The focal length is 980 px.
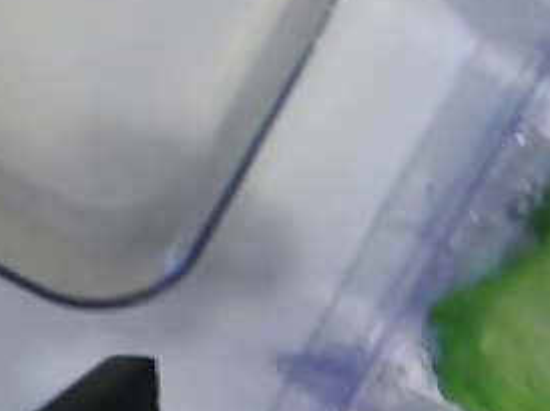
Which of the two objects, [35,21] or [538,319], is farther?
[35,21]

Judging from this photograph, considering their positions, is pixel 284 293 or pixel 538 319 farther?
pixel 284 293

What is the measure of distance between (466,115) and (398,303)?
0.05m

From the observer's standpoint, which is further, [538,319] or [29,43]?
[29,43]

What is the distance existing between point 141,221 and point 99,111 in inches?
1.22

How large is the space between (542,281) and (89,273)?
12.4cm

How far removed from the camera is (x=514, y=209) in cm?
25.5

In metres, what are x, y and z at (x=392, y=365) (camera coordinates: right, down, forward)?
(0.032, 0.044, 0.266)

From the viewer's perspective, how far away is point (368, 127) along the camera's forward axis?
25.9cm

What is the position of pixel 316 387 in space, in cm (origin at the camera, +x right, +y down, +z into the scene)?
(1.1, 5.0, 27.1)

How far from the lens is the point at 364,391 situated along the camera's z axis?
269mm

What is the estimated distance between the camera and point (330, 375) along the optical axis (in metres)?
0.27

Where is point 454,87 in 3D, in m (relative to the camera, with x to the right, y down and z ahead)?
(0.047, -0.031, 0.255)

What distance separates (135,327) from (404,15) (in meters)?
0.11

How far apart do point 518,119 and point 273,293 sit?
0.08 m

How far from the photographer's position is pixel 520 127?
25.3cm

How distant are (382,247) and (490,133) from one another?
4.2cm

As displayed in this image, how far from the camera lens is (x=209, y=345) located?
0.27 metres

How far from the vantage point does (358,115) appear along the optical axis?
25.9 cm

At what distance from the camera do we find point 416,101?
257 mm

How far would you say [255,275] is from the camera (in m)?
0.27
